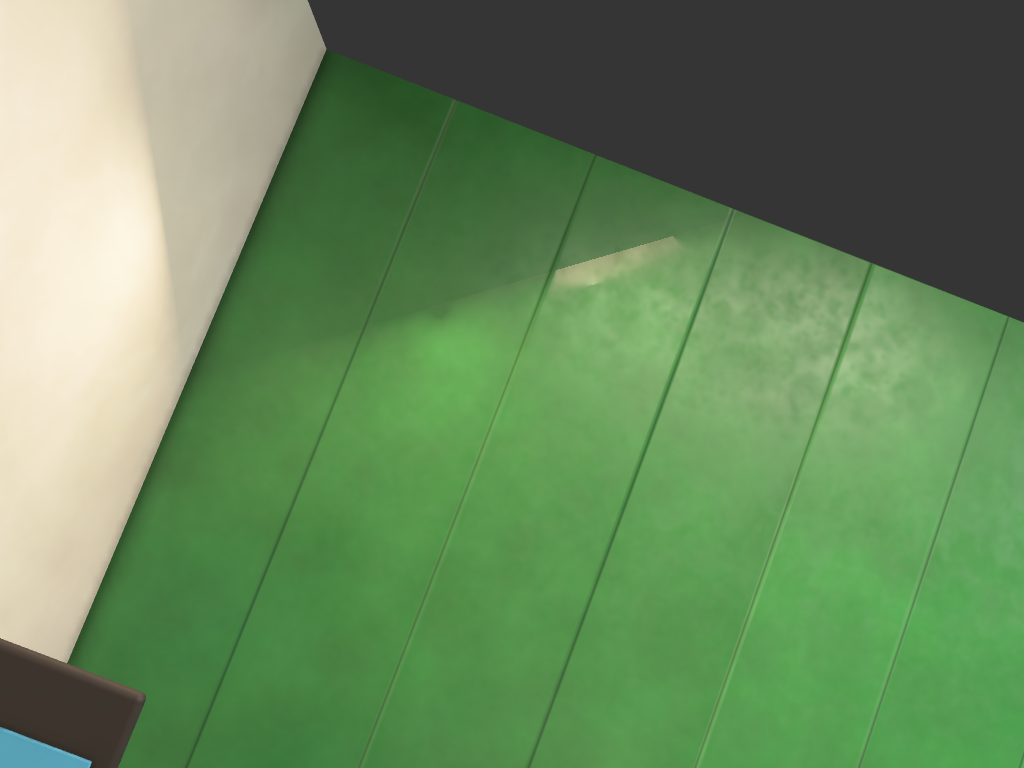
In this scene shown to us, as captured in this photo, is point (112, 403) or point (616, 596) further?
point (616, 596)

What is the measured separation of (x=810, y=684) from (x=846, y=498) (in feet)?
1.206

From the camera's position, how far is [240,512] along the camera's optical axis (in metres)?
1.522

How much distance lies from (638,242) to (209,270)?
82.0 centimetres

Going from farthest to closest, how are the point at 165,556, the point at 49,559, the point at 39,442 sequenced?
the point at 165,556
the point at 49,559
the point at 39,442

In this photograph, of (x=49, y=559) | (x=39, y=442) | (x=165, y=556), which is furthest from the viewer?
(x=165, y=556)

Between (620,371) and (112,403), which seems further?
(620,371)

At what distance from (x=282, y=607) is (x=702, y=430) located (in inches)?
34.66

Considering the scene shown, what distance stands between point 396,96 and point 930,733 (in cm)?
163.5

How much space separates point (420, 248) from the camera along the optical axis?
1574 mm

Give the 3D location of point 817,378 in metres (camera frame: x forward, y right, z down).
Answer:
(1.590, 0.610, -0.011)

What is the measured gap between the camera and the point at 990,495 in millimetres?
1588

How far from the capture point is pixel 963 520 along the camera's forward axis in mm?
1582

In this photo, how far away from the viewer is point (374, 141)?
1586 millimetres

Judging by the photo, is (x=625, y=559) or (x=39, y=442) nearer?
(x=39, y=442)

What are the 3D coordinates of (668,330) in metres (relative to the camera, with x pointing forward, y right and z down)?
(1.584, 0.311, -0.106)

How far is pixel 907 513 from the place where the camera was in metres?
1.578

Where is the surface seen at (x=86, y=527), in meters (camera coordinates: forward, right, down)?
(1.349, -0.721, 0.243)

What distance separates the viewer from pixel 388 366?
155.5cm

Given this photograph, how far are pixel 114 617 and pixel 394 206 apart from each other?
0.948 metres

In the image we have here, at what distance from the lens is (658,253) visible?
1.594 meters

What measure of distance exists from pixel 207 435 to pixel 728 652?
3.577ft

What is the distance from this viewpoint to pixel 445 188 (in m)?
1.585
